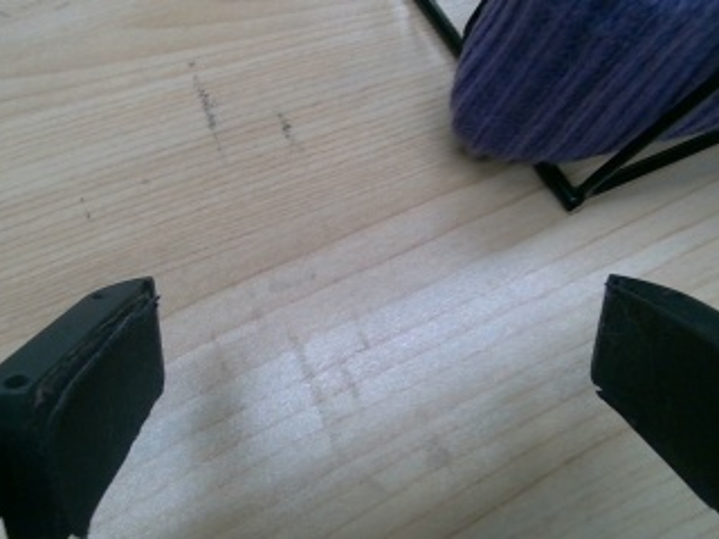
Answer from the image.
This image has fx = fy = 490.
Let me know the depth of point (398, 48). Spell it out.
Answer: Six inches
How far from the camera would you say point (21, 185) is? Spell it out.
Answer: Five inches
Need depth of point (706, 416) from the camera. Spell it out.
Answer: Three inches
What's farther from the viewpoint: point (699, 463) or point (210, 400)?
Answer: Point (210, 400)
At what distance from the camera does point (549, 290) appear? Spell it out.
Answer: Five inches
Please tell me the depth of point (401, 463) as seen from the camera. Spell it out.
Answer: Four inches
